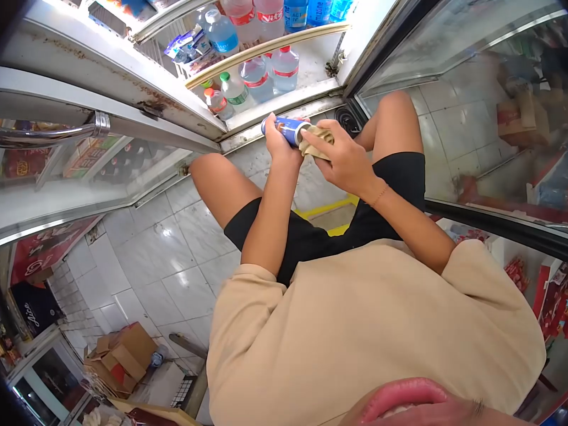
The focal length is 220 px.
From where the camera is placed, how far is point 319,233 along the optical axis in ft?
1.664

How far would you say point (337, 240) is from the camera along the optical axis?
49.2 centimetres

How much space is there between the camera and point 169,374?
1.262 meters

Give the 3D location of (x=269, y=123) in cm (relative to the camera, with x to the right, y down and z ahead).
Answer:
(-3.2, -18.6, 43.1)

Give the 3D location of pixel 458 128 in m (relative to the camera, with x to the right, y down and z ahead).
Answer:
(1.082, -0.540, 0.973)

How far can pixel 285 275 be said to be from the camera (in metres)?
0.431

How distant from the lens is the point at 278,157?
0.413m

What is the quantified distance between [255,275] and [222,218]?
0.161m

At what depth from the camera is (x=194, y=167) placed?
0.473 m

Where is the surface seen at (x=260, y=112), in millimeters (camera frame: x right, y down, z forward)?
(-97, -398, 797)

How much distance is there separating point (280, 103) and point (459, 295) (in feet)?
2.721

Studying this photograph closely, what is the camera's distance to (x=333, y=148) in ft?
1.174

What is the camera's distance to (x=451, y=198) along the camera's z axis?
0.976 meters

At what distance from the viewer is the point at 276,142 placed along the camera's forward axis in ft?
1.365

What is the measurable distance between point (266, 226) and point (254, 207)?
0.183ft

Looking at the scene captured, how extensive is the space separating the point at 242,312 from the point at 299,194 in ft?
2.495
